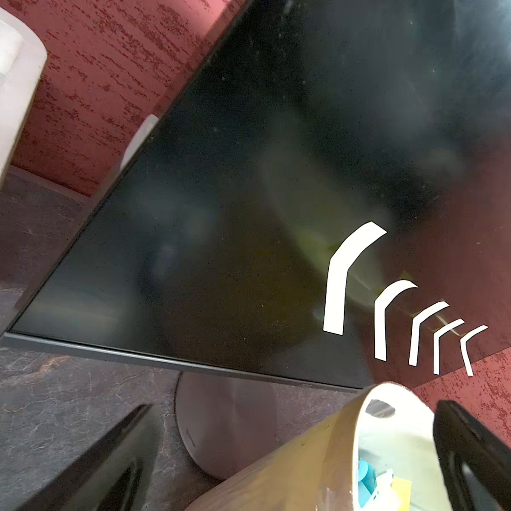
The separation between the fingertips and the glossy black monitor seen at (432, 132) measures 0.126 metres.
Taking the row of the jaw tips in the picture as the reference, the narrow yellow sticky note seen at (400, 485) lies below it.
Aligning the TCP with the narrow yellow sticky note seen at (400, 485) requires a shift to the right.
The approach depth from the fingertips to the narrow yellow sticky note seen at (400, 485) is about 0.106 metres.
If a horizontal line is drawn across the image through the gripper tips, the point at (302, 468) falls below it.
